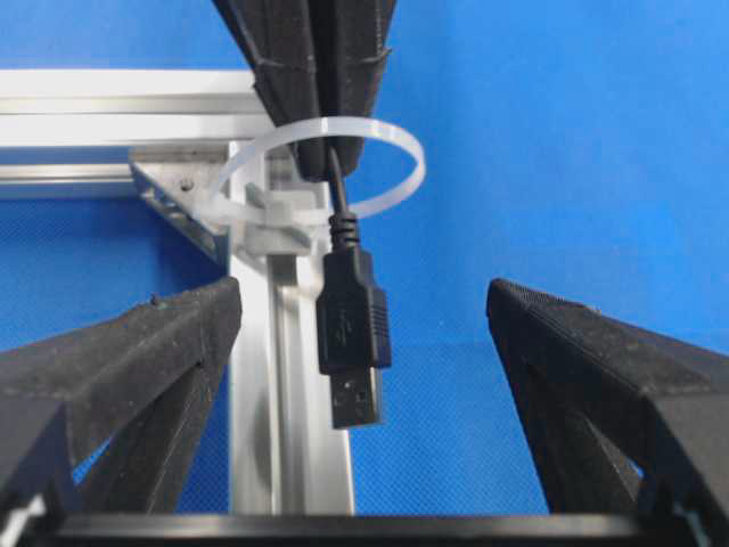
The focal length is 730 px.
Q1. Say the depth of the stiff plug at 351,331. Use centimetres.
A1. Looks like 16 cm.

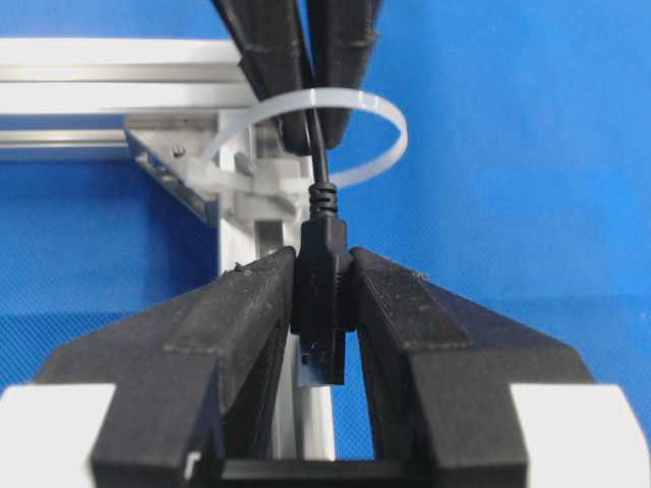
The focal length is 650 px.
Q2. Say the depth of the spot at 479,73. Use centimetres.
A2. Looks like 27 cm.

